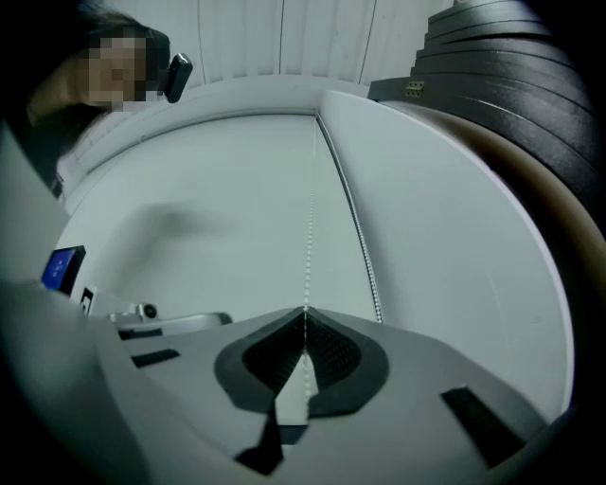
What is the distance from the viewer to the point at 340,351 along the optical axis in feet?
0.210

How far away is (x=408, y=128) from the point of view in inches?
6.31

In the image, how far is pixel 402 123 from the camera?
0.170 meters

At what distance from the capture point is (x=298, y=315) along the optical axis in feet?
0.306

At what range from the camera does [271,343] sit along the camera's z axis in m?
0.067

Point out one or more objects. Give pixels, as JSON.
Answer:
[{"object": "chain", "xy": [309, 238]}]

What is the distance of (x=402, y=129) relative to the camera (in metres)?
0.173

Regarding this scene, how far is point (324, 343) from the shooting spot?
0.254ft
